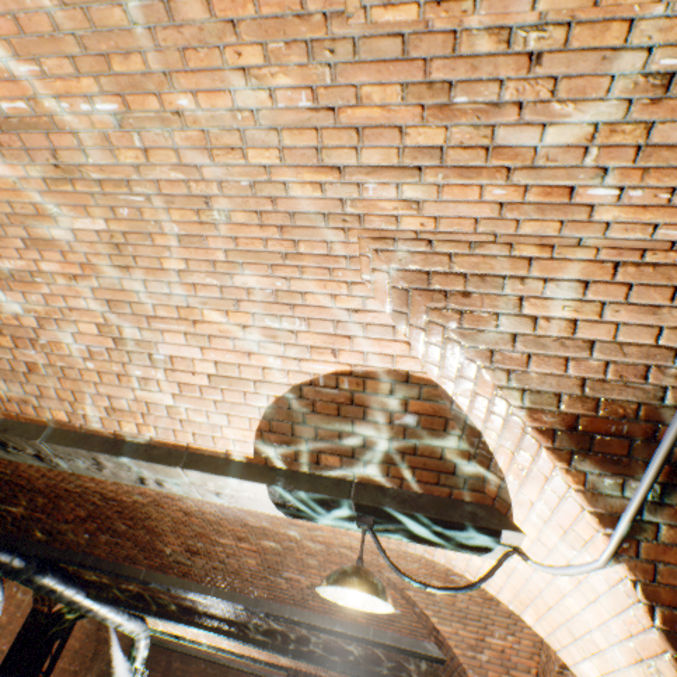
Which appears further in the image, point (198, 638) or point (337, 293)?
point (198, 638)

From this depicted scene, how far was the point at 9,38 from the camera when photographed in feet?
5.04

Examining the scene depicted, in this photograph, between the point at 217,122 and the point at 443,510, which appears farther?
the point at 443,510

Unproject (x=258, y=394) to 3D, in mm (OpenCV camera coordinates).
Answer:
(-515, 341, 2843)

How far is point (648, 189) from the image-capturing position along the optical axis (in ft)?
5.27

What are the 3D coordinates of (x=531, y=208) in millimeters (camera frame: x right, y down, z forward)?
(733, -507, 1731)

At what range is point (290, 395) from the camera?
2790 millimetres

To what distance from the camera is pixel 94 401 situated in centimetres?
326

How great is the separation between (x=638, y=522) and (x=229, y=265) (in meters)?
2.27

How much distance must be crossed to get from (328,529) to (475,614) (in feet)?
7.53

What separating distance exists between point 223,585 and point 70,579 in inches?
272

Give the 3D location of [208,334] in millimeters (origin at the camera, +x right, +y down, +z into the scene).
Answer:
(-778, -35, 2608)

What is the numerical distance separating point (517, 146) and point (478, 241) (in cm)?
41

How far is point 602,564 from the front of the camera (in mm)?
2265

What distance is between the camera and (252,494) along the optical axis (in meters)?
3.35

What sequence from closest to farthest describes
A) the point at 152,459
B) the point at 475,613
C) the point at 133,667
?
the point at 152,459, the point at 475,613, the point at 133,667

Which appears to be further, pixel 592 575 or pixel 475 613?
pixel 475 613

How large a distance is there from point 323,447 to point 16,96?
2492 mm

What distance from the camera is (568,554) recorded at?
2.61 metres

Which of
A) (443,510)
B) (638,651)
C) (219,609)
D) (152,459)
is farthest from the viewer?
(219,609)

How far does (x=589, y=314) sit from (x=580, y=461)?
0.73 m

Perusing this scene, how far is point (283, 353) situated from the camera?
8.48ft

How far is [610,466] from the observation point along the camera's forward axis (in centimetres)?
221
